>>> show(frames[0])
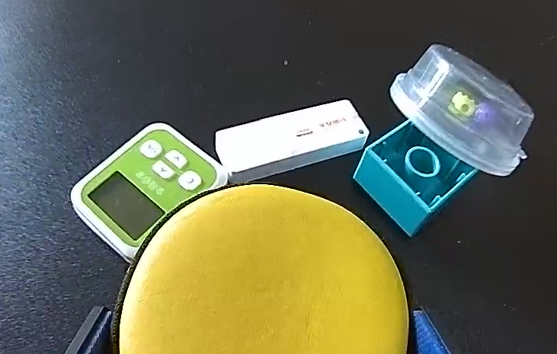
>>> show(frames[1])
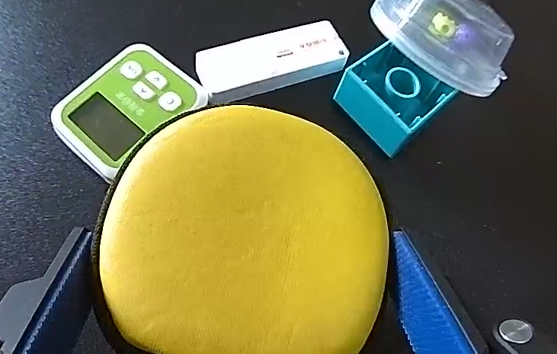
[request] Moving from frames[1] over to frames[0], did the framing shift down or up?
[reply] up
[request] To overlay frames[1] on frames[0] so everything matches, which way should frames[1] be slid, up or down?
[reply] down
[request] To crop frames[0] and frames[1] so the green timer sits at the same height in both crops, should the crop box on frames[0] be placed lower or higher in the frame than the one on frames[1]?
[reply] lower
